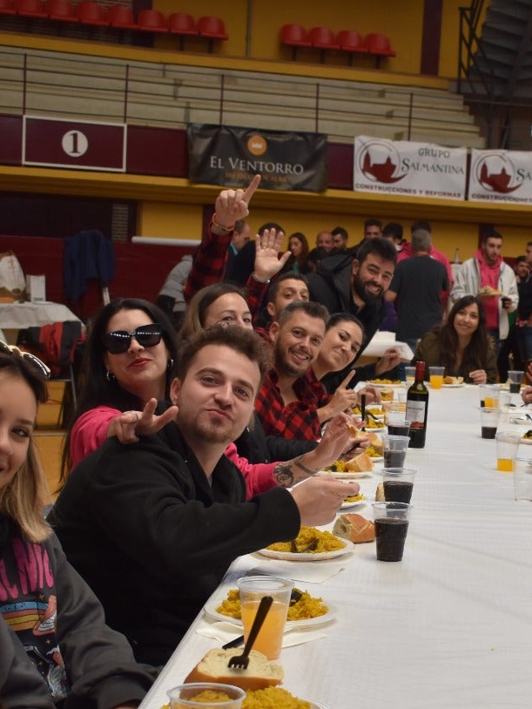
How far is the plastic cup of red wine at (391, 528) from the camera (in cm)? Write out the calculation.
Endpoints: (391, 502), (391, 561)
True span ≈ 14.7 cm
Span in the image = 561 - 502 = 59 px
Focal length ≈ 1220 px
Depth = focal length * true span / span in the image = 1220 * 14.7 / 59 = 304.0 cm
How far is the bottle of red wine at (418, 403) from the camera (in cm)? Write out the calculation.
Endpoints: (419, 360), (414, 448)
True span ≈ 39.2 cm
Span in the image = sqrt((419 - 414)^2 + (448 - 360)^2) = 88 px
Depth = focal length * true span / span in the image = 1220 * 39.2 / 88 = 543.5 cm
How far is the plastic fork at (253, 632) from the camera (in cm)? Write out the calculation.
Endpoints: (272, 596), (235, 669)
True span ≈ 13.8 cm
Span in the image = sqrt((272 - 235)^2 + (669 - 596)^2) = 82 px
Depth = focal length * true span / span in the image = 1220 * 13.8 / 82 = 205.3 cm
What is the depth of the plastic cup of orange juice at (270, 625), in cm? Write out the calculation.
Endpoints: (282, 578), (267, 659)
True span ≈ 14.4 cm
Span in the image = sqrt((282 - 267)^2 + (659 - 578)^2) = 82 px
Depth = focal length * true span / span in the image = 1220 * 14.4 / 82 = 214.2 cm
